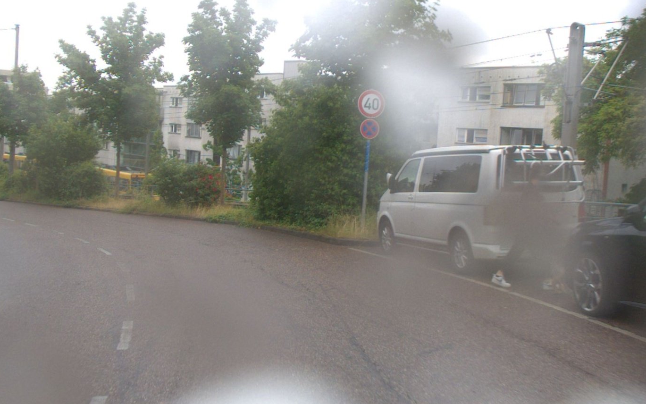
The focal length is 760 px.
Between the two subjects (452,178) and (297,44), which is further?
(297,44)

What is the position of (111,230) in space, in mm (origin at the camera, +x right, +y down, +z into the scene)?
(-6092, 776, 22231)

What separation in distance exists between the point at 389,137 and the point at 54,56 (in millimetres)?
19195

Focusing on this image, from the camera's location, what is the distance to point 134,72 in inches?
1293

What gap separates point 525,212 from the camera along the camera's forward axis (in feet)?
34.1

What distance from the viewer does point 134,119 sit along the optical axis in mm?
31769

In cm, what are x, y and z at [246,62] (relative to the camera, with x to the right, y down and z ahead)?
(-252, -439, 2514)

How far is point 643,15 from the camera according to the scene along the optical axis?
33.1m

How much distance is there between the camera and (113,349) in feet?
23.4

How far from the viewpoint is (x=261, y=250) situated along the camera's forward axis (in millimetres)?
16023

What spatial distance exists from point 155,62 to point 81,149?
26.9ft

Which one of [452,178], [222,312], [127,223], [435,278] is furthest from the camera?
[127,223]

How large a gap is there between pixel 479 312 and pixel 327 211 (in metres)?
9.80

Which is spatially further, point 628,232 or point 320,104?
point 320,104

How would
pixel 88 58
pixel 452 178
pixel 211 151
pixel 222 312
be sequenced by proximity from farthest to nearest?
1. pixel 211 151
2. pixel 88 58
3. pixel 452 178
4. pixel 222 312

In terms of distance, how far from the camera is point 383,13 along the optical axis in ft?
58.2

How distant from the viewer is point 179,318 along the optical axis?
870cm

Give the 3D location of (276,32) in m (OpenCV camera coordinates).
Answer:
(-1.52, -5.33, 25.06)

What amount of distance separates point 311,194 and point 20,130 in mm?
26143

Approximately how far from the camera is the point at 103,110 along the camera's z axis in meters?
31.5

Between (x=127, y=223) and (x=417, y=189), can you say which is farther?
(x=127, y=223)

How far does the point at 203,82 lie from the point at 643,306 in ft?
64.4

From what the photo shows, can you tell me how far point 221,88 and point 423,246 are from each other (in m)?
13.5
